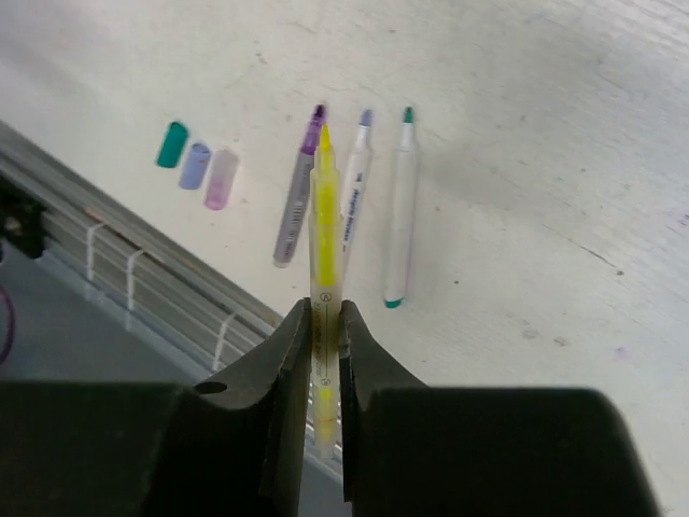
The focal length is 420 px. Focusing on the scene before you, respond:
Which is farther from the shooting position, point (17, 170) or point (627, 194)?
point (17, 170)

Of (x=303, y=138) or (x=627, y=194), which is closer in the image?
(x=627, y=194)

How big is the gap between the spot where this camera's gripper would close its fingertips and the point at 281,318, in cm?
17.0

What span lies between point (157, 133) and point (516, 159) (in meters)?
0.23

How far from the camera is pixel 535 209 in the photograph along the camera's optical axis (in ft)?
0.65

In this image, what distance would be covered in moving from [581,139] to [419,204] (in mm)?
79

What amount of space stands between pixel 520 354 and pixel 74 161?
35.3 centimetres

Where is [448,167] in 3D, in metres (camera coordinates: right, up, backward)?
(0.051, 0.048, -0.208)

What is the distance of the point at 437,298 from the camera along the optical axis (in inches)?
9.61

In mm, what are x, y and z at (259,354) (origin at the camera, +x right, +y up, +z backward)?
(-19, -21, -96)

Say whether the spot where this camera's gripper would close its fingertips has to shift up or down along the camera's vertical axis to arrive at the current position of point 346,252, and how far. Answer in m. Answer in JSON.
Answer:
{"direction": "up", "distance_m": 0.024}

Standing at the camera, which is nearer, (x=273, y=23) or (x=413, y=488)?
(x=413, y=488)

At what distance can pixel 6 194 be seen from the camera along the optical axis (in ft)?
1.26

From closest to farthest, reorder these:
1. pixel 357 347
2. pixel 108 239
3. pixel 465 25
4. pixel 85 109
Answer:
pixel 357 347 → pixel 465 25 → pixel 85 109 → pixel 108 239

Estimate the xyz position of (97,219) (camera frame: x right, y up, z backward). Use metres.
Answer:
(-0.214, 0.040, -0.362)

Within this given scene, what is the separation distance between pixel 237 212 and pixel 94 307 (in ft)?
0.80

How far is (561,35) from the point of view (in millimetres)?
166

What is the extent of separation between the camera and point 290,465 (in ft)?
0.28

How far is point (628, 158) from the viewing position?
17.4cm

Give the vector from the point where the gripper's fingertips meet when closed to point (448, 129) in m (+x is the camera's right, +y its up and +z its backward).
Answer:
(0.056, 0.081, -0.051)

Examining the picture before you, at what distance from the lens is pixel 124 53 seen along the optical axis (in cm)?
26.3

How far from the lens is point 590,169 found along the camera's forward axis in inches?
7.16

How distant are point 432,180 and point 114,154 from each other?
0.24m

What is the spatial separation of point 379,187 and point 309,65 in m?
0.07

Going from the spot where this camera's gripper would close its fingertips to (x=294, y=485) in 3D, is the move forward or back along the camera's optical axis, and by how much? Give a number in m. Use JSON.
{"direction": "back", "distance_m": 0.054}

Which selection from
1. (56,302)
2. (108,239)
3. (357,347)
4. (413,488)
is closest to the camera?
(413,488)

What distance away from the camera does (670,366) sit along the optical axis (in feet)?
0.67
